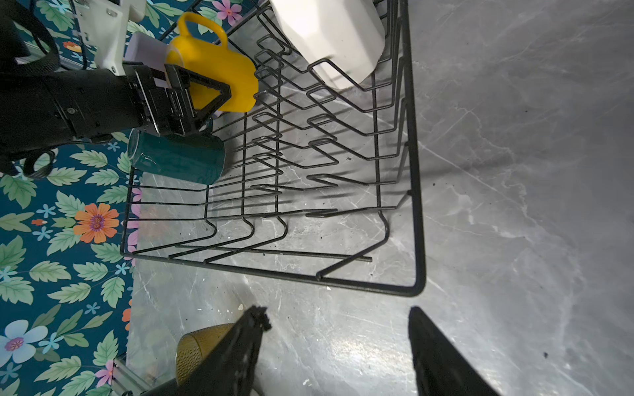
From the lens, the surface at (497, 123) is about 0.20 meters away.
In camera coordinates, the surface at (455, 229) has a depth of 0.21 meters.
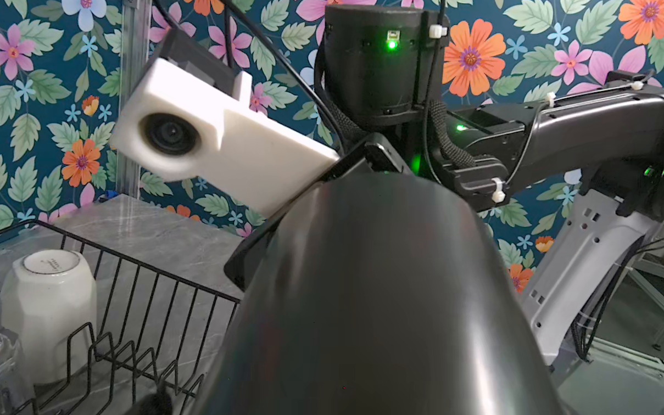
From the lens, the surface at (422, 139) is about 0.24 meters away.
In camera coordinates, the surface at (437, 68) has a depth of 0.23 meters.
